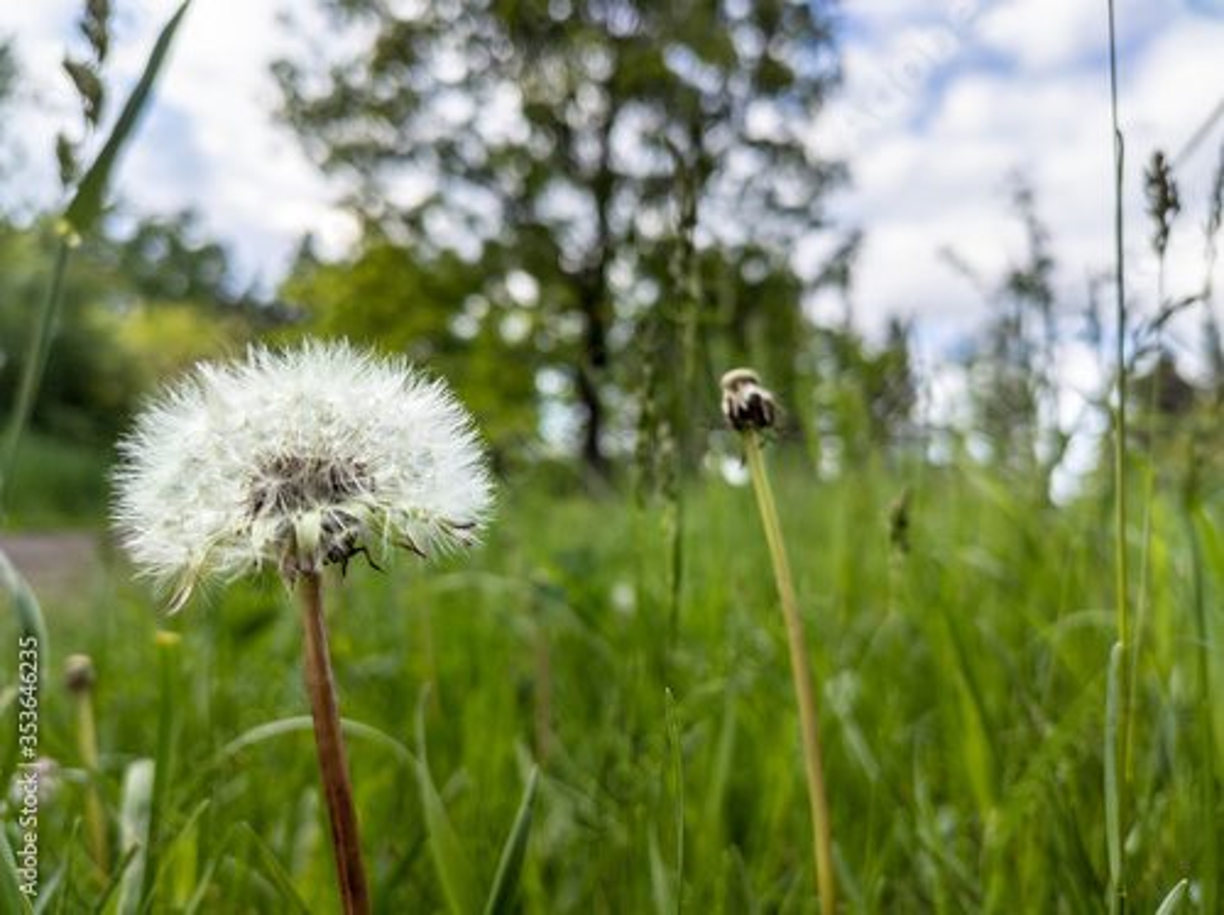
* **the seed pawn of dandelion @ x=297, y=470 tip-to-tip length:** 4.3 cm
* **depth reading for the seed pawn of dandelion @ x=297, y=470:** 14.9 cm
